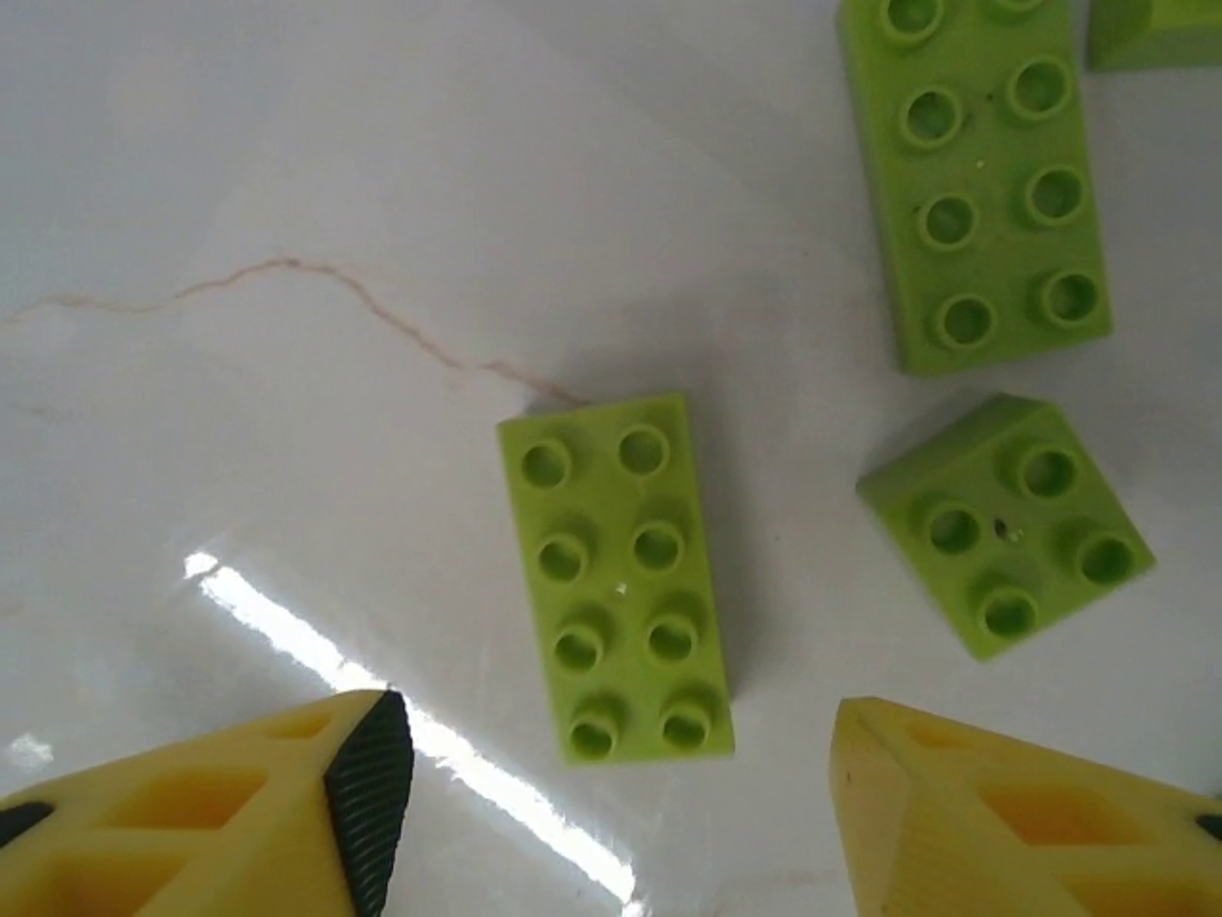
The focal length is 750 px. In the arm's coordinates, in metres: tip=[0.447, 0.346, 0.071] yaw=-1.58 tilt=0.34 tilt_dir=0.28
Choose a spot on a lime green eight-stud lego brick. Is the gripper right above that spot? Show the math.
Lime green eight-stud lego brick: at (615, 579)
Spot straight below the gripper: (637, 626)
Error right in the picture ≈ -0.003 m
Error up in the picture ≈ 0.008 m
Picture right, in the arm's axes = (cos(yaw), sin(yaw)) = (cos(-1.58), sin(-1.58)) = (-0.009, -1.000)
Picture up, in the arm's axes = (-sin(yaw), cos(yaw)) = (1.000, -0.009)
Move = error right * picture right + error up * picture up = -0.003 * (-0.009, -1.000) + 0.008 * (1.000, -0.009) = (0.008, 0.003) m
Target = tip + move = (0.447, 0.346) + (0.008, 0.003) = (0.455, 0.349) m
Distance to move = sqrt(0.008^2 + 0.003^2) = 0.009 m
Lined up (within 0.02 m)? 0.009 < 0.02, so yes
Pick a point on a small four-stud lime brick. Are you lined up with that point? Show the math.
Small four-stud lime brick: at (1007, 526)
Spot straight below the gripper: (637, 626)
Error right in the picture ≈ 0.060 m
Error up in the picture ≈ 0.019 m
Picture right, in the arm's axes = (cos(yaw), sin(yaw)) = (cos(-1.58), sin(-1.58)) = (-0.009, -1.000)
Picture up, in the arm's axes = (-sin(yaw), cos(yaw)) = (1.000, -0.009)
Move = error right * picture right + error up * picture up = 0.060 * (-0.009, -1.000) + 0.019 * (1.000, -0.009) = (0.018, -0.060) m
Target = tip + move = (0.447, 0.346) + (0.018, -0.060) = (0.465, 0.286) m
Distance to move = sqrt(0.018^2 + (-0.060)^2) = 0.063 m
Lined up (within 0.02 m)? 0.063 >= 0.02, so no
